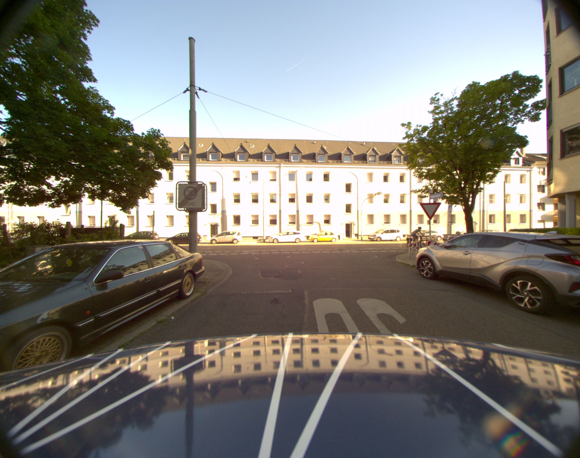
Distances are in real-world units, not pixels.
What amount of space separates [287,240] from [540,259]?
22.1 metres

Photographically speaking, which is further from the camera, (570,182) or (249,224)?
(249,224)

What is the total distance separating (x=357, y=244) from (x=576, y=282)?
60.9 ft

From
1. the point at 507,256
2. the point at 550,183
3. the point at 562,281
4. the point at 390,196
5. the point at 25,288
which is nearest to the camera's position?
the point at 25,288

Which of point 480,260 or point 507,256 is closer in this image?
point 507,256

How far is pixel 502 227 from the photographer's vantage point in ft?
103

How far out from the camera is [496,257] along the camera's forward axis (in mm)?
4458

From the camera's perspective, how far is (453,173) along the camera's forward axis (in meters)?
13.9

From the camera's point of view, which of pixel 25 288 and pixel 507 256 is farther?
pixel 507 256

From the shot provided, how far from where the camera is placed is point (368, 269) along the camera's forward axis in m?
8.44

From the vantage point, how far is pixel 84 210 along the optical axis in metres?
27.1

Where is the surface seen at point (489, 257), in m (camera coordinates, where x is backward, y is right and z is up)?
(-4.62, 4.51, -0.59)

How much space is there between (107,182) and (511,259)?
10.2 m

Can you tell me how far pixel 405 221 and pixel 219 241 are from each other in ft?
87.2

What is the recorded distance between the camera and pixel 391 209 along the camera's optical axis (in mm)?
29994

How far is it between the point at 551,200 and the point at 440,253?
31.8ft

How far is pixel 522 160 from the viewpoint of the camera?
32765 mm

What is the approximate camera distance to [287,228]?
1135 inches

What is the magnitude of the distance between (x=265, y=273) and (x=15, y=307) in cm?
615

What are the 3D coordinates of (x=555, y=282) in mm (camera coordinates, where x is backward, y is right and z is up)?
(-3421, 4442, -852)

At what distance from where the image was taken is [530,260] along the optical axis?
12.7 feet

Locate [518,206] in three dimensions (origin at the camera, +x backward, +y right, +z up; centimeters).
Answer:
(-3148, 3510, 390)

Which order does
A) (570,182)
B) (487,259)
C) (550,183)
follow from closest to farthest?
(487,259)
(570,182)
(550,183)
